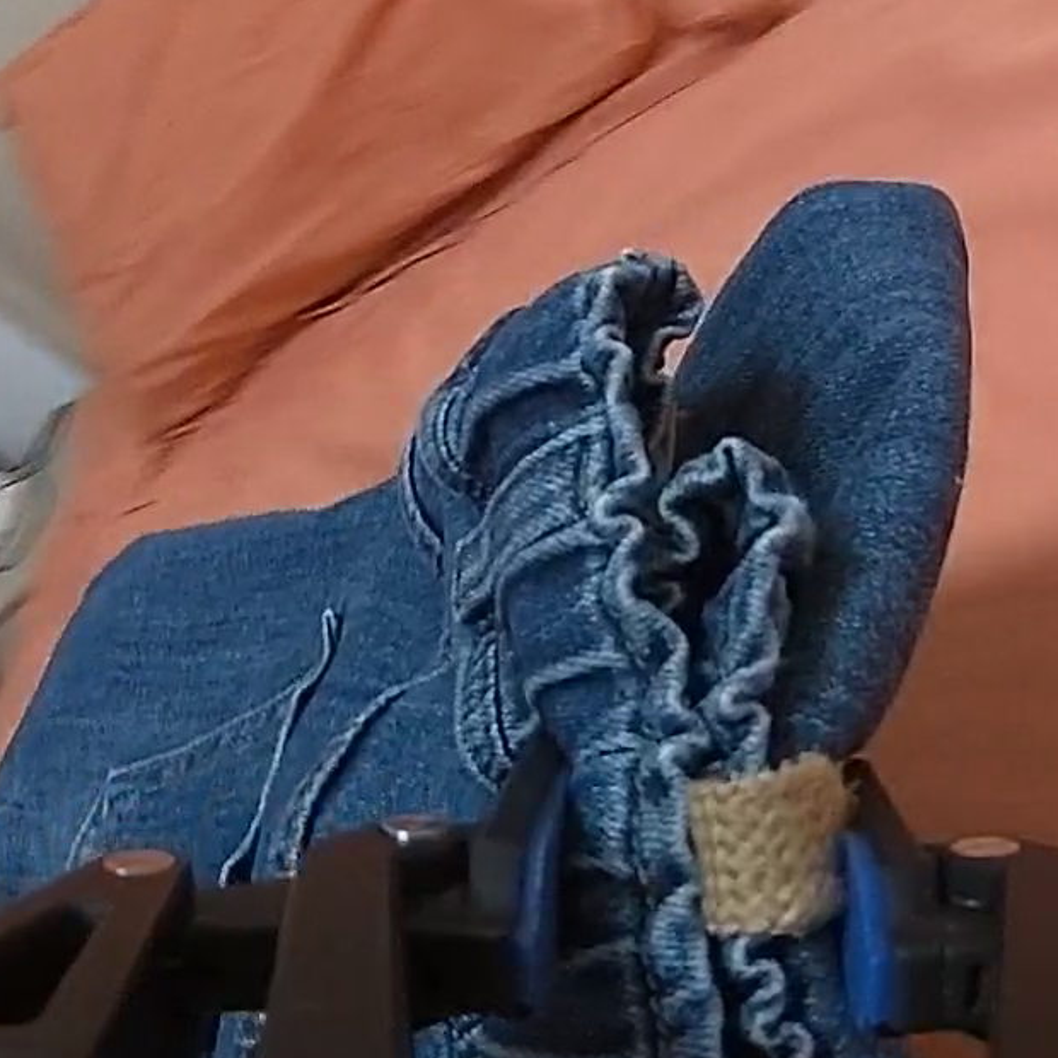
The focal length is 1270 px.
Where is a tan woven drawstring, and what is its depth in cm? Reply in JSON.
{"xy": [761, 848], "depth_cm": 11.7}
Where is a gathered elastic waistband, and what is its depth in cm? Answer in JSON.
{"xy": [651, 558], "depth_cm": 13.8}
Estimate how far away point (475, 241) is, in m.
0.794
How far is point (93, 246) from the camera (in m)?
0.961
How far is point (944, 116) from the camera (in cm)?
50.6
